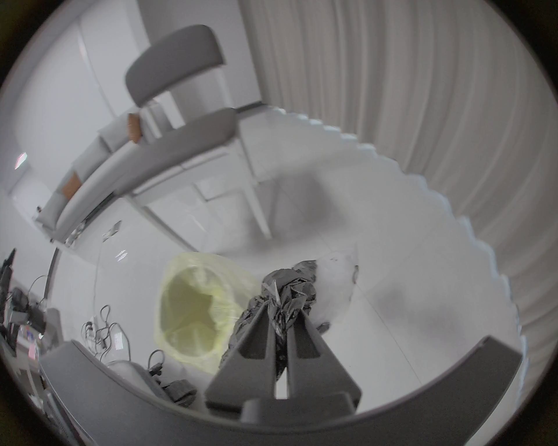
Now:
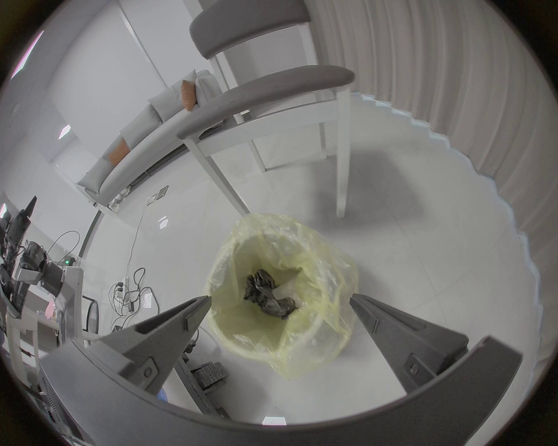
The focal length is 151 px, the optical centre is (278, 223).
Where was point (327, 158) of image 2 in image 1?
[259, 183]
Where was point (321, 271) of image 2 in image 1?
[227, 292]
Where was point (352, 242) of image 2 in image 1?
[279, 259]
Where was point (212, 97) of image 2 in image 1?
[158, 127]
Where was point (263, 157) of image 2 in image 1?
[203, 189]
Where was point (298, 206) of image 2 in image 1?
[234, 232]
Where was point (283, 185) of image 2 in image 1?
[221, 214]
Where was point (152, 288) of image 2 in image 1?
[119, 324]
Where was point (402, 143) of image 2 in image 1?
[330, 159]
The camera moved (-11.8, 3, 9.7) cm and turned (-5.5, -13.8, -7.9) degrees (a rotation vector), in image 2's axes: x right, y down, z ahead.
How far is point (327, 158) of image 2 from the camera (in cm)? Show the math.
In image 1: (259, 183)
Lens distortion: too large to triangulate
Estimated depth ≈ 71.8 cm
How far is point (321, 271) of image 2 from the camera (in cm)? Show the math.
In image 1: (227, 292)
Lens distortion: too large to triangulate
Estimated depth ≈ 22.6 cm
